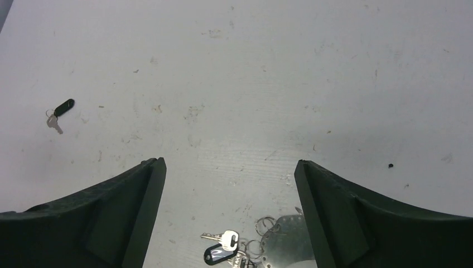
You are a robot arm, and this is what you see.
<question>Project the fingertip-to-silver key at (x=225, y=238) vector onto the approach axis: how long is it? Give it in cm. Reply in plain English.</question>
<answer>Approximately 1.7cm.</answer>
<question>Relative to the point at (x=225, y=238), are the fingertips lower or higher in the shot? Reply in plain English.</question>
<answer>In the shot, the fingertips appear higher than the point at (x=225, y=238).</answer>
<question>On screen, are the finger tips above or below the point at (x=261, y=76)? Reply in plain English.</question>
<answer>In the camera image, the finger tips are below the point at (x=261, y=76).</answer>
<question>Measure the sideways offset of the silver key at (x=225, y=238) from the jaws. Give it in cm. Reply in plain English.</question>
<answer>Roughly 0.9cm to the left.</answer>
